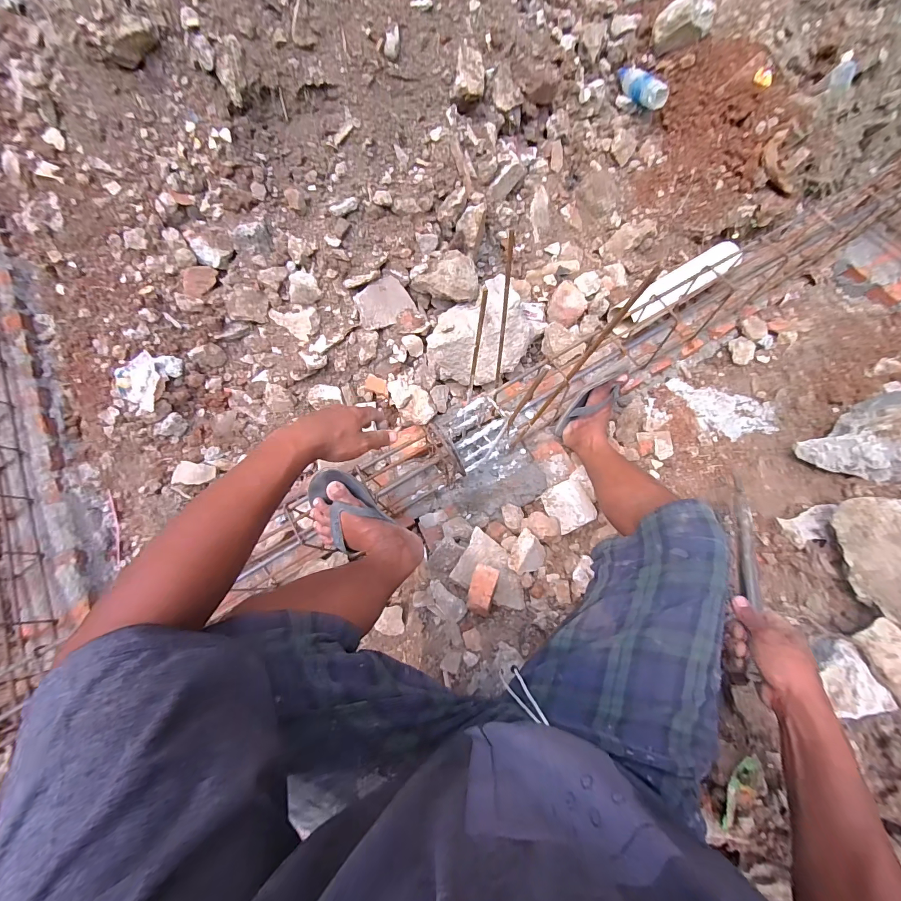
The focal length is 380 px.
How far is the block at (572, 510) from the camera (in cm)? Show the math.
Endpoints: (557, 483), (582, 527)
True size ≈ 11.0 cm
Size in pixels = √((582 - 557)² + (527 - 483)²) = 51 px
Distance from the camera = focal length × true size / size in pixels = 380 × 11.0 / 51 = 82.0 cm
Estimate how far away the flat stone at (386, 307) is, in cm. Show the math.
Endpoints: (358, 313), (424, 313)
True size ≈ 16.4 cm
Size in pixels = 424 - 358 = 66 px
Distance from the camera = focal length × true size / size in pixels = 380 × 16.4 / 66 = 94.4 cm
